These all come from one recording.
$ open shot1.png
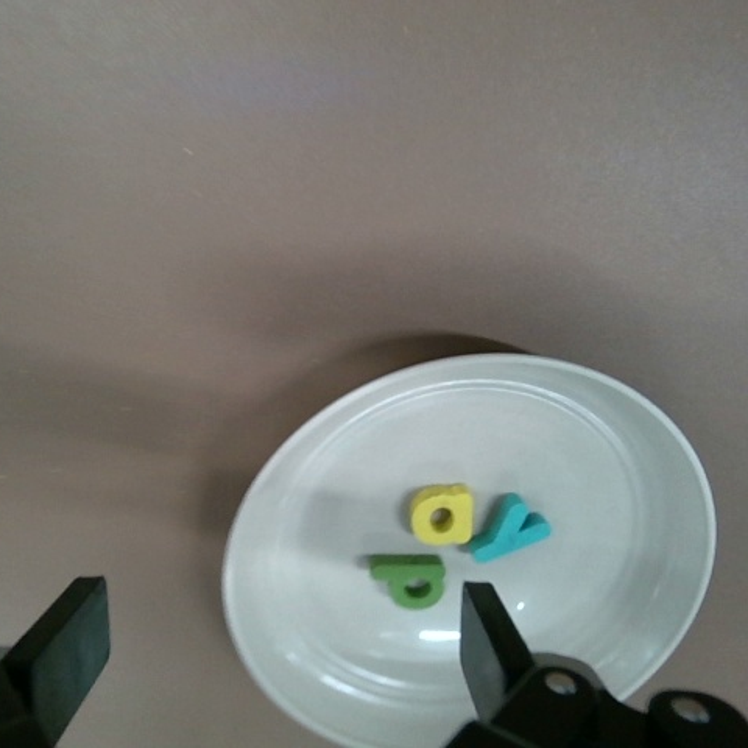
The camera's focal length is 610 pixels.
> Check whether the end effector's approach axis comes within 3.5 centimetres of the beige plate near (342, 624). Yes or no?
No.
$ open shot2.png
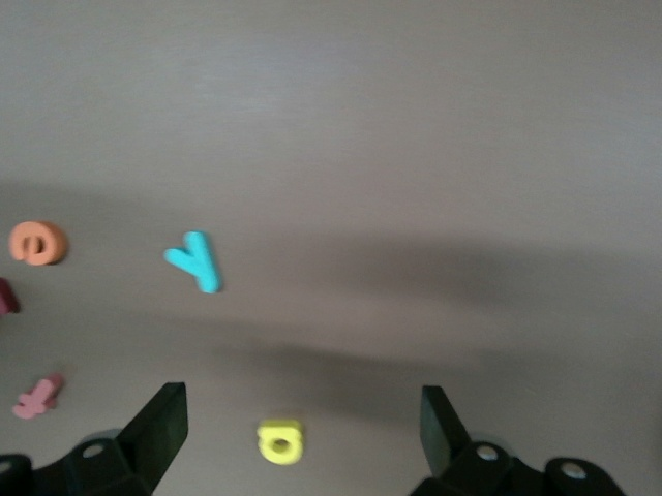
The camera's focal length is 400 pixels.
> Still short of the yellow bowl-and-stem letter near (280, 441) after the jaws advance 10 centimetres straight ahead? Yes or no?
No.
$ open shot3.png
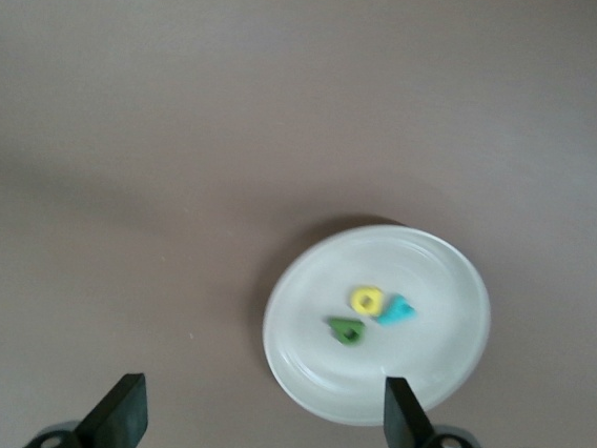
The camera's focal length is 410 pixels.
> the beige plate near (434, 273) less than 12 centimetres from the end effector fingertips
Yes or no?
No.
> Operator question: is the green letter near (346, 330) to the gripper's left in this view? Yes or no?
No.
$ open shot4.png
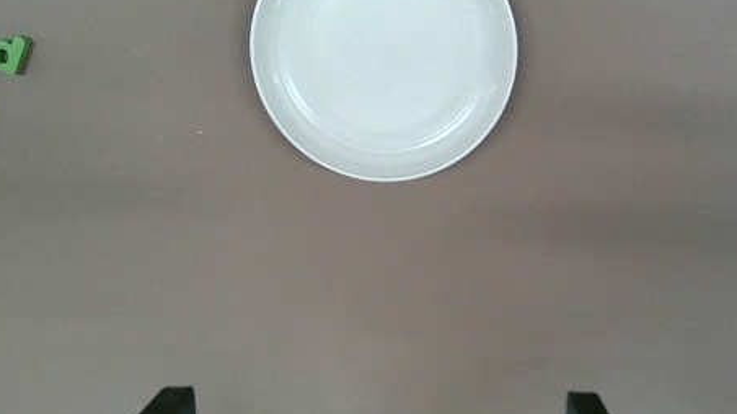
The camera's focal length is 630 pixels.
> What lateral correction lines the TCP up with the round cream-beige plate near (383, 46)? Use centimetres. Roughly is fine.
Left: 2 centimetres.
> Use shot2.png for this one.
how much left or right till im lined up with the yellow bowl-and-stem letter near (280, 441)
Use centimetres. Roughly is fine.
Left: 2 centimetres.
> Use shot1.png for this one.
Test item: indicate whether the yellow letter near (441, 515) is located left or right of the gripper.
Right.
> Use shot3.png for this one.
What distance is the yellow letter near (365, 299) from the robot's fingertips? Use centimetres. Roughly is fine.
Roughly 21 centimetres.
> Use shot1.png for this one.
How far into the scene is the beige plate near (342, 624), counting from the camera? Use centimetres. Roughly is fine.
Roughly 27 centimetres.
